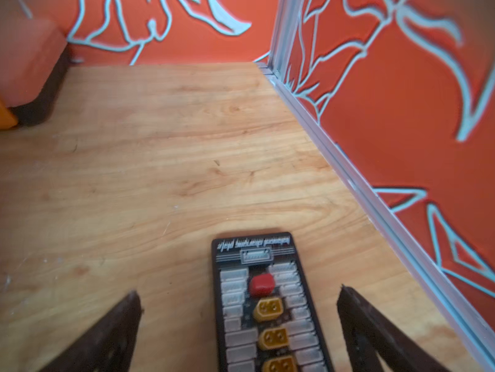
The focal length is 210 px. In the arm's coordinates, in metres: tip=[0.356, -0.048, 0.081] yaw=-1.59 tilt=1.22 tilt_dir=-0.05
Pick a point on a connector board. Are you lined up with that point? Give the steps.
Connector board: pixel (269, 334)
Going straight down, the gripper lands at: (233, 325)
Error right in the image ≈ 0.022 m
Error up in the image ≈ -0.005 m
Image right, in the arm's axes = (cos(yaw), sin(yaw)) = (cos(-1.59), sin(-1.59)) = (-0.019, -1.000)
Image up, in the arm's axes = (-sin(yaw), cos(yaw)) = (1.000, -0.019)
Move = error right · image right + error up · image up = 0.022 · (-0.019, -1.000) + (-0.005) · (1.000, -0.019) = (-0.005, -0.022) m
New position = tip + move = (0.356, -0.048) + (-0.005, -0.022) = (0.351, -0.070) m
Distance to move = √((-0.005)² + (-0.022)²) = 0.023 m
Lined up (within 0.02 m)? 0.023 ≥ 0.02, so no
